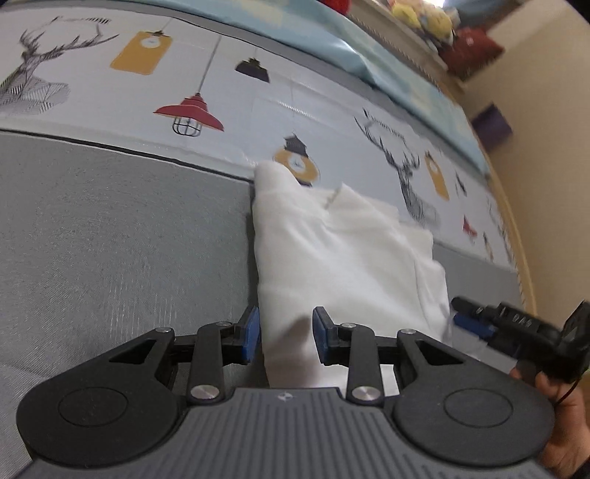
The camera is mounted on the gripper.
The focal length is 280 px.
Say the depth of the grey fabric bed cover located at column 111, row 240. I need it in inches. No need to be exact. approx. 7 inches
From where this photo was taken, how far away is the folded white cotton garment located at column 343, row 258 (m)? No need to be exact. approx. 0.23 meters
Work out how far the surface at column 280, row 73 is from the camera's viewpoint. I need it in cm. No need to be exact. approx. 40 centimeters
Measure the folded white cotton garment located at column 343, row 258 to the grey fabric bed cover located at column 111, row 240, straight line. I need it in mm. approx. 192 millimeters
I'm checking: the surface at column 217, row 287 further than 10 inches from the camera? nope
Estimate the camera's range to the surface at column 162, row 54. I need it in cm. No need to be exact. approx. 28 centimeters
